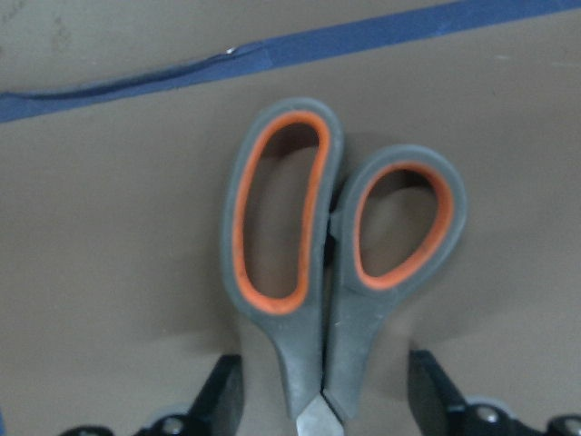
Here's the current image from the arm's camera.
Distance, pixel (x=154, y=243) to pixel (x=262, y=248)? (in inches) About 1.4 inches.
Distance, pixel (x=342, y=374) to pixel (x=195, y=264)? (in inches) About 2.4 inches.
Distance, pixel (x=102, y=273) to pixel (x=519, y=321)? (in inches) About 5.8 inches.
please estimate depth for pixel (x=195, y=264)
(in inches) Somewhere near 5.6 inches.
